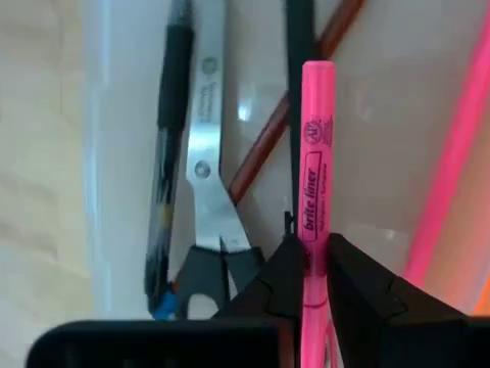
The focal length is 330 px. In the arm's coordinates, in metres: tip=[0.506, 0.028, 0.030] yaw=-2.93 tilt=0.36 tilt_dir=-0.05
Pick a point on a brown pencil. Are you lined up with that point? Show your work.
Brown pencil: pixel (262, 153)
Going straight down, the gripper lands at: (328, 219)
Error right in the picture ≈ -0.023 m
Error up in the picture ≈ 0.026 m
Picture right, in the arm's axes = (cos(yaw), sin(yaw)) = (cos(-2.93), sin(-2.93)) = (-0.978, -0.210)
Picture up, in the arm's axes = (-sin(yaw), cos(yaw)) = (0.210, -0.978)
Move = error right × picture right + error up × picture up = -0.023 × (-0.978, -0.210) + 0.026 × (0.210, -0.978) = (0.028, -0.021) m
Goal = tip + move = (0.506, 0.028) + (0.028, -0.021) = (0.534, 0.007) m
Length of the move = √(0.028² + (-0.021)²) = 0.035 m
Lined up (within 0.02 m)? 0.035 ≥ 0.02, so no
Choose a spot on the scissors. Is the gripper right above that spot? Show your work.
Scissors: pixel (206, 174)
Going straight down, the gripper lands at: (328, 219)
Error right in the picture ≈ -0.046 m
Error up in the picture ≈ 0.018 m
Picture right, in the arm's axes = (cos(yaw), sin(yaw)) = (cos(-2.93), sin(-2.93)) = (-0.978, -0.210)
Picture up, in the arm's axes = (-sin(yaw), cos(yaw)) = (0.210, -0.978)
Move = error right × picture right + error up × picture up = -0.046 × (-0.978, -0.210) + 0.018 × (0.210, -0.978) = (0.049, -0.008) m
Goal = tip + move = (0.506, 0.028) + (0.049, -0.008) = (0.555, 0.020) m
Length of the move = √(0.049² + (-0.008)²) = 0.050 m
Lined up (within 0.02 m)? 0.050 ≥ 0.02, so no
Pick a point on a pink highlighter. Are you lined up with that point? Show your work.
Pink highlighter: pixel (315, 174)
Going straight down, the gripper lands at: (328, 219)
Error right in the picture ≈ 0.004 m
Error up in the picture ≈ 0.026 m
Picture right, in the arm's axes = (cos(yaw), sin(yaw)) = (cos(-2.93), sin(-2.93)) = (-0.978, -0.210)
Picture up, in the arm's axes = (-sin(yaw), cos(yaw)) = (0.210, -0.978)
Move = error right × picture right + error up × picture up = 0.004 × (-0.978, -0.210) + 0.026 × (0.210, -0.978) = (0.002, -0.026) m
Goal = tip + move = (0.506, 0.028) + (0.002, -0.026) = (0.508, 0.002) m
Length of the move = √(0.002² + (-0.026)²) = 0.026 m
Lined up (within 0.02 m)? 0.026 ≥ 0.02, so no
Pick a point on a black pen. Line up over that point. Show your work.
Black pen: pixel (167, 124)
Going straight down, the gripper lands at: (328, 219)
Error right in the picture ≈ -0.060 m
Error up in the picture ≈ 0.038 m
Picture right, in the arm's axes = (cos(yaw), sin(yaw)) = (cos(-2.93), sin(-2.93)) = (-0.978, -0.210)
Picture up, in the arm's axes = (-sin(yaw), cos(yaw)) = (0.210, -0.978)
Move = error right × picture right + error up × picture up = -0.060 × (-0.978, -0.210) + 0.038 × (0.210, -0.978) = (0.067, -0.025) m
Goal = tip + move = (0.506, 0.028) + (0.067, -0.025) = (0.573, 0.003) m
Length of the move = √(0.067² + (-0.025)²) = 0.072 m
Lined up to begin with (within 0.02 m)? 0.072 ≥ 0.02, so no
